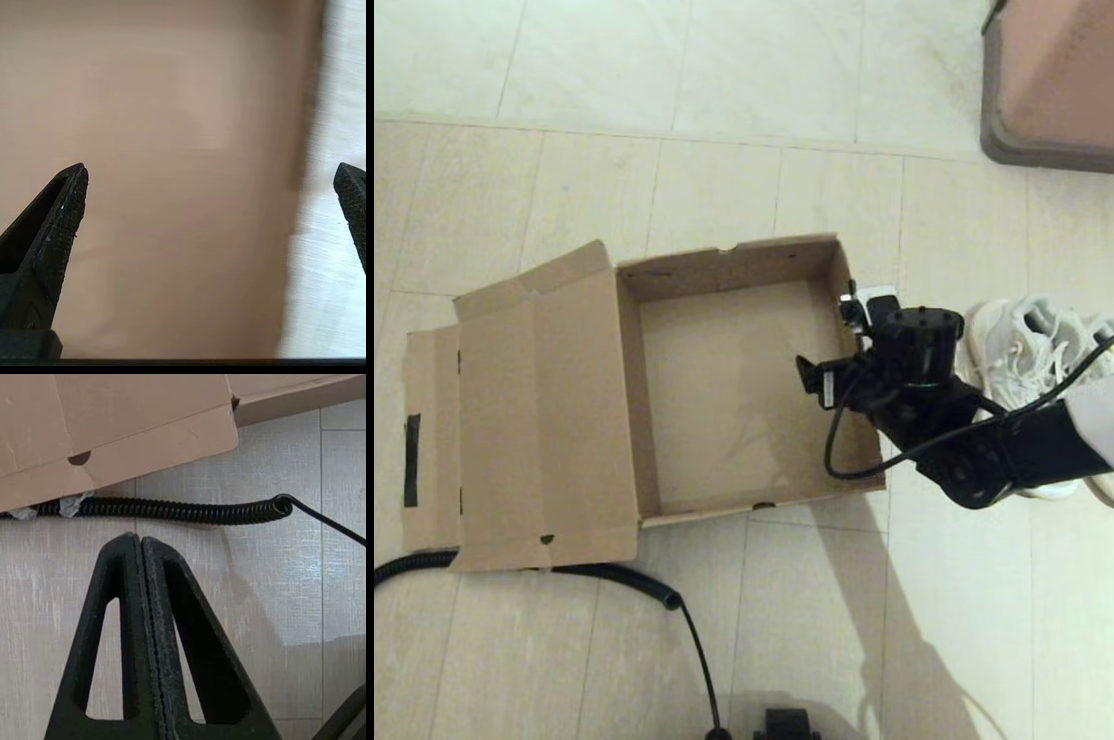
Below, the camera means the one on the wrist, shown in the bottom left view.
Query: What's the range from the camera to pixel (71, 535)? No need to be exact. Reply in plain English.
Result: Pixel (71, 535) appears at a camera distance of 582 millimeters.
Query: Depth estimate for pixel (26, 738), please. No need to be exact. Reply in plain English.
Result: The z-distance from the camera to pixel (26, 738) is 564 millimeters.
Query: How far does pixel (42, 531) lie from the point of view of this shot? No need to be exact. Reply in plain English.
Result: In camera coordinates, pixel (42, 531) has a depth of 577 millimeters.
Query: Let me check the distance from pixel (42, 531) to pixel (77, 389). No need to be exact. Reply in plain English.
Result: A string stretched from pixel (42, 531) to pixel (77, 389) would measure 153 millimeters.
